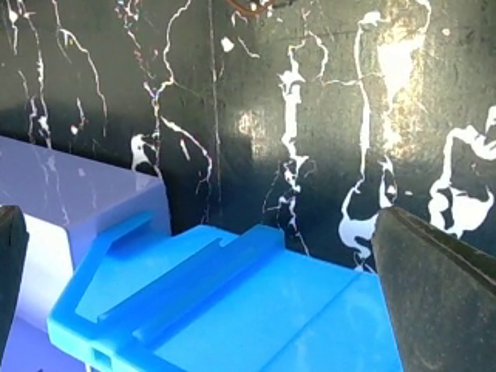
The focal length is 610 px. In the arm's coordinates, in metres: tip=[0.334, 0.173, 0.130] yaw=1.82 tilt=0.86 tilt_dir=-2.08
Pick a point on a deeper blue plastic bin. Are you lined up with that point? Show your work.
Deeper blue plastic bin: pixel (241, 340)
Spot straight below the gripper: (397, 113)
Error right in the image ≈ -0.020 m
Error up in the image ≈ -0.072 m
Image right, in the arm's axes = (cos(yaw), sin(yaw)) = (cos(1.82), sin(1.82)) = (-0.247, 0.969)
Image up, in the arm's axes = (-sin(yaw), cos(yaw)) = (-0.969, -0.247)
Move = error right · image right + error up · image up = -0.020 · (-0.247, 0.969) + (-0.072) · (-0.969, -0.247) = (0.075, -0.002) m
Goal = tip + move = (0.334, 0.173) + (0.075, -0.002) = (0.409, 0.171) m
Distance to move = √(0.075² + (-0.002)²) = 0.075 m
Lined up (within 0.02 m)? 0.075 ≥ 0.02, so no
